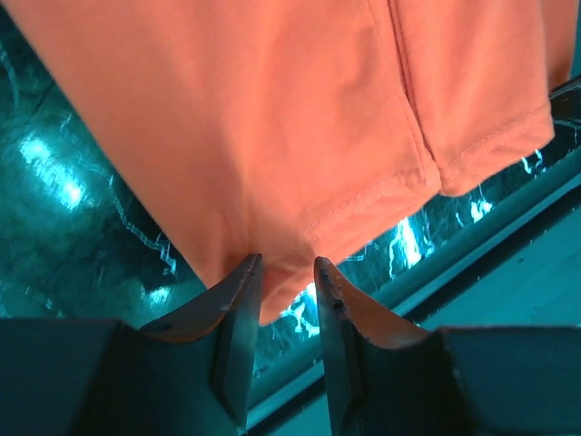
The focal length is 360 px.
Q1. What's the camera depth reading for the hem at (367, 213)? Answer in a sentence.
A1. The camera's distance to the hem at (367, 213) comes out to 157 mm.

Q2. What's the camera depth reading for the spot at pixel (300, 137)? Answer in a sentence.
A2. The camera's distance to the spot at pixel (300, 137) comes out to 136 mm.

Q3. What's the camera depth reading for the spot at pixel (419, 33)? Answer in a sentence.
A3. The camera's distance to the spot at pixel (419, 33) comes out to 135 mm.

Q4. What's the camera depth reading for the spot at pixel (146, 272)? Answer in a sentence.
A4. The camera's distance to the spot at pixel (146, 272) comes out to 138 mm.

